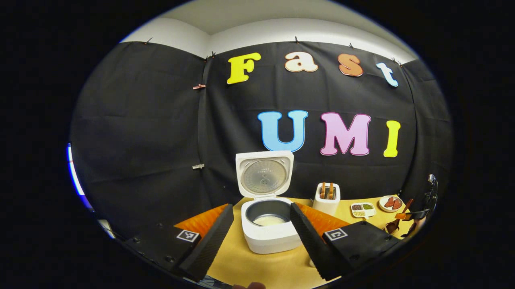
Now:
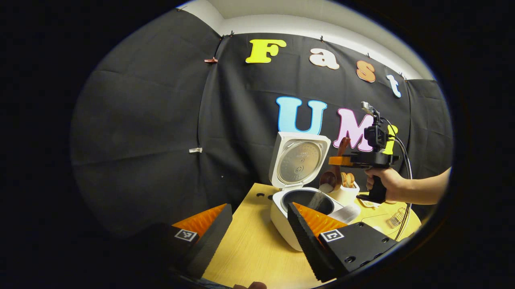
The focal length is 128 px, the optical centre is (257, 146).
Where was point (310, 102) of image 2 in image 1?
[289, 113]
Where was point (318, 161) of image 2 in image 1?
[285, 174]
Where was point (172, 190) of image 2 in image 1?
[181, 198]
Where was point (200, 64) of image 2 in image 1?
[191, 92]
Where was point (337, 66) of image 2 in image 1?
[315, 68]
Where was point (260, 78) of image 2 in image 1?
[242, 97]
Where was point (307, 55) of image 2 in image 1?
[282, 63]
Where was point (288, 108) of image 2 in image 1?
[269, 123]
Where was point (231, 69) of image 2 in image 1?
[217, 92]
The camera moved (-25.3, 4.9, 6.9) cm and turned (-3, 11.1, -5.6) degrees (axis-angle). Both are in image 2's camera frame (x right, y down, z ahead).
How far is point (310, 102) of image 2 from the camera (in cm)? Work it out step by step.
Match in image 1: (289, 113)
Lens distortion: too large to triangulate
Depth by eye: about 72.2 cm
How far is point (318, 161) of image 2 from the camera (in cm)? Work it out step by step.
Match in image 1: (285, 174)
Lens distortion: too large to triangulate
Depth by eye: about 49.8 cm
